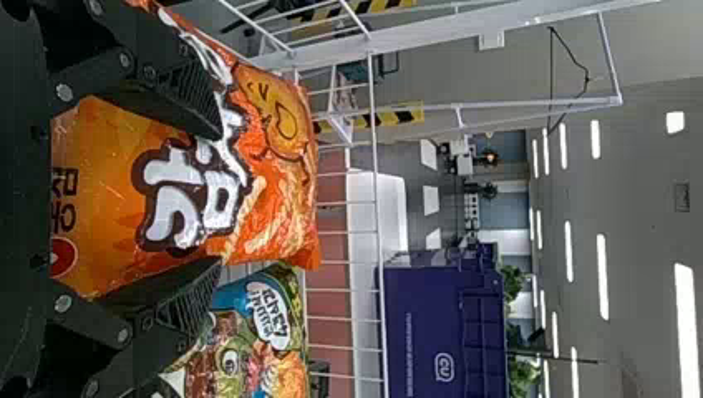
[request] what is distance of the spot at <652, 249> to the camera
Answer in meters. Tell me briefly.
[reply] The camera is 3.76 metres from the spot at <652, 249>.
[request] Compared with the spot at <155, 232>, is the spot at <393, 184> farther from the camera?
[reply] Yes
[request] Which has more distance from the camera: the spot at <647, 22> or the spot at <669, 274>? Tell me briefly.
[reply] The spot at <669, 274>, it's more distant.
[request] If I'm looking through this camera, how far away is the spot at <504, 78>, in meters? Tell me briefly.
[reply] Its depth is about 1.79 metres.
